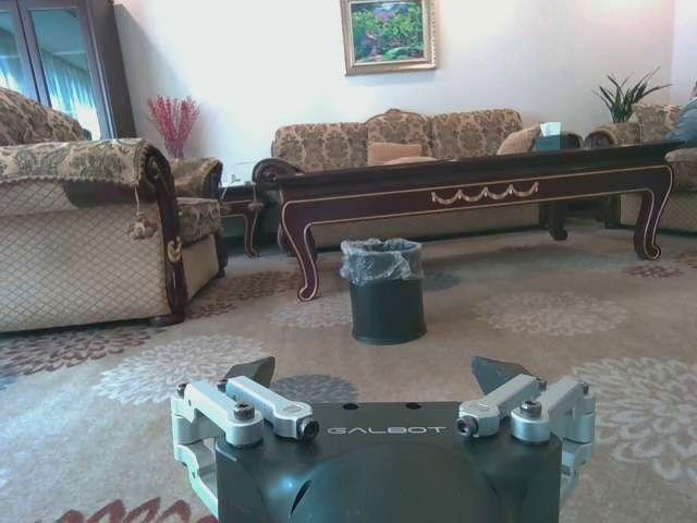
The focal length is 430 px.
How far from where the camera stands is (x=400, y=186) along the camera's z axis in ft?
5.654

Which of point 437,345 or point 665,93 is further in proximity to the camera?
point 665,93

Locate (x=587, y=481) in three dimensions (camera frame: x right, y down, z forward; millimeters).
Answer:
(337, 304, 605)

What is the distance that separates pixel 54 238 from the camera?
1.464 meters

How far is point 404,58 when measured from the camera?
366.2cm

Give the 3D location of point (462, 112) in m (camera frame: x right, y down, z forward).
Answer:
(0.931, -1.292, 3.569)

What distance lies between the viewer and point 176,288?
1583 mm

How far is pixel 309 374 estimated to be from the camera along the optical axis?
1.074 m

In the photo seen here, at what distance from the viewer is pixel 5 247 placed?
1.452 metres

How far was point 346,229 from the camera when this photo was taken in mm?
2832

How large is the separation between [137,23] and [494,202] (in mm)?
3351

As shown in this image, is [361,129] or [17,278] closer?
[17,278]

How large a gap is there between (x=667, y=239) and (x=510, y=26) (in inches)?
94.72

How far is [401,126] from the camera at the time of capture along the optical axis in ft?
11.478

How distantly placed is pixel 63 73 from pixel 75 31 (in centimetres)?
31.3

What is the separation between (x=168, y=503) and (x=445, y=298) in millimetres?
1182

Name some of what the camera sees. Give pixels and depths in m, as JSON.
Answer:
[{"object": "bin", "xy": [383, 290], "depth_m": 1.171}]

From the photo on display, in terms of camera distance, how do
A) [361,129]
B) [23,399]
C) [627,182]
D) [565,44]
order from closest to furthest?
[23,399]
[627,182]
[361,129]
[565,44]
